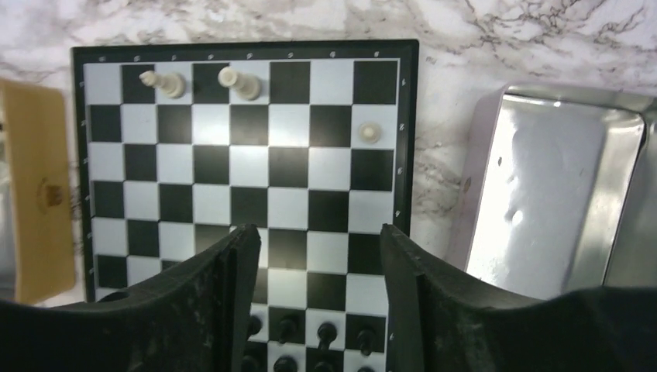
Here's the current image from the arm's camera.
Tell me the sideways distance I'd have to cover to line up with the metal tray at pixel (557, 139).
Right by 17.1 cm
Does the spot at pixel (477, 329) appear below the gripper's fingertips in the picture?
Yes
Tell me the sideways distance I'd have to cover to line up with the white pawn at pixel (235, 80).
Left by 5.6 cm
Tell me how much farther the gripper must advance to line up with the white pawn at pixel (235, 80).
11.3 cm
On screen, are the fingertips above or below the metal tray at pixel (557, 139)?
Below
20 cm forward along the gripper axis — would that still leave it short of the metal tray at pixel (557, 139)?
No
